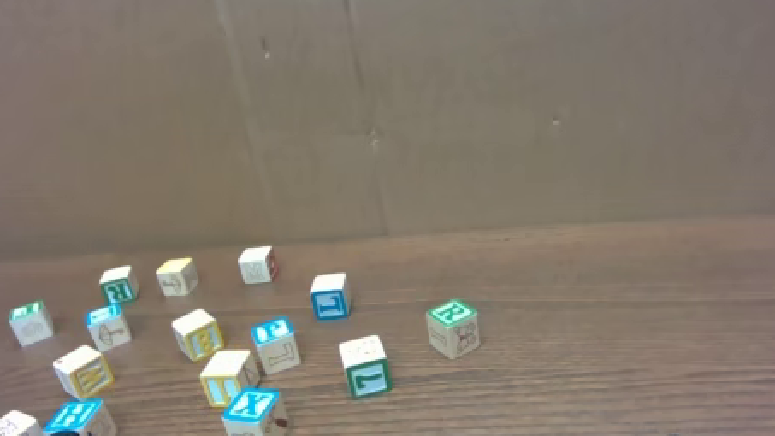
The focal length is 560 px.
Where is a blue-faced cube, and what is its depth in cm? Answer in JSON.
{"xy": [254, 418], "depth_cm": 35.0}
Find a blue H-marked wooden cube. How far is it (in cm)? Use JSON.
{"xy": [329, 293], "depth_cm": 48.8}
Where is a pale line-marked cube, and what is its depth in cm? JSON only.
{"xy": [9, 435], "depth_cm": 37.4}
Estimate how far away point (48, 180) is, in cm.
75.8
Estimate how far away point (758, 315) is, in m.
0.41
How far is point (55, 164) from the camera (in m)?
0.74
